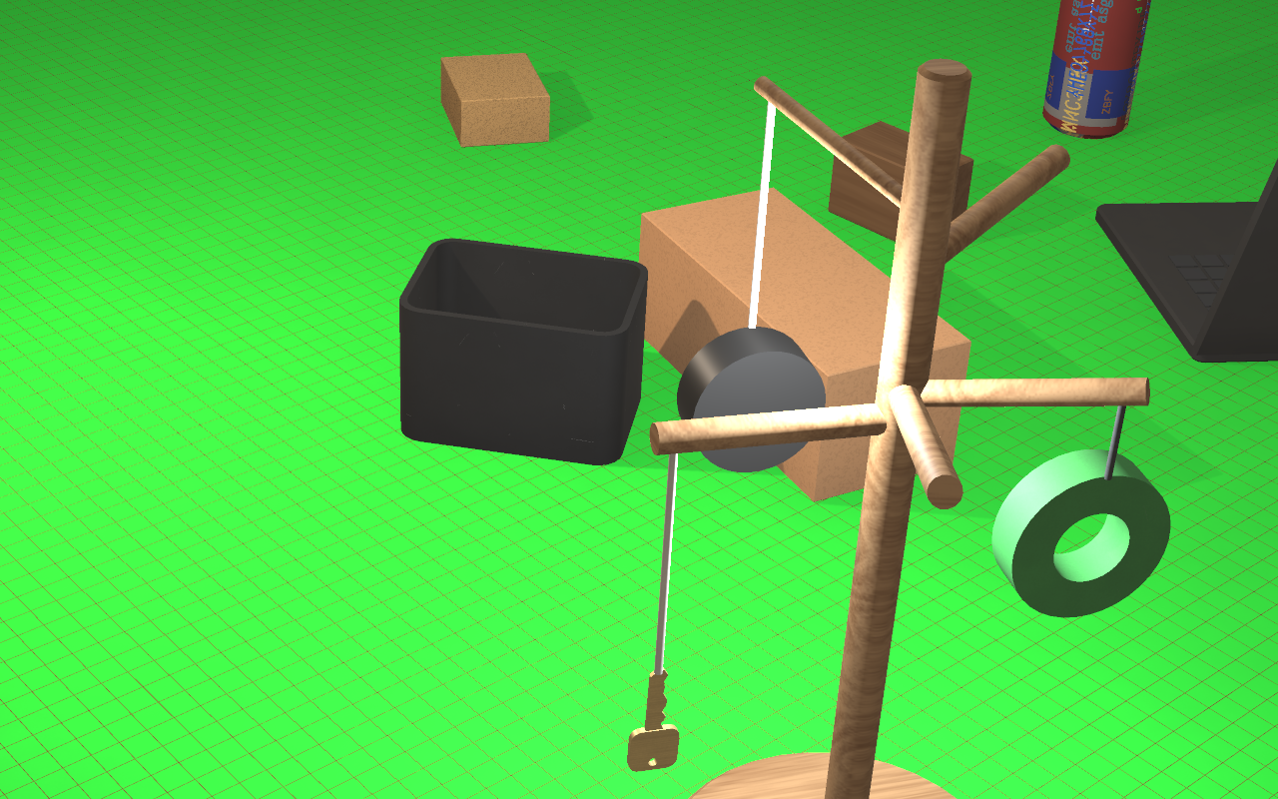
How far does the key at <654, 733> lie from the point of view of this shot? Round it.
About 34 in.
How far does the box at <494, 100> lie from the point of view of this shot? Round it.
About 62 in.
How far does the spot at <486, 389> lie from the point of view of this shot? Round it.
About 48 in.
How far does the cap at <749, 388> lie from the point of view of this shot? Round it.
About 34 in.
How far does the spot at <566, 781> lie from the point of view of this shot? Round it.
About 39 in.
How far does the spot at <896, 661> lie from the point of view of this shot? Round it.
About 43 in.
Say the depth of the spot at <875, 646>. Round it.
About 34 in.
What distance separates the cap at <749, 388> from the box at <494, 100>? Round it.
About 30 in.
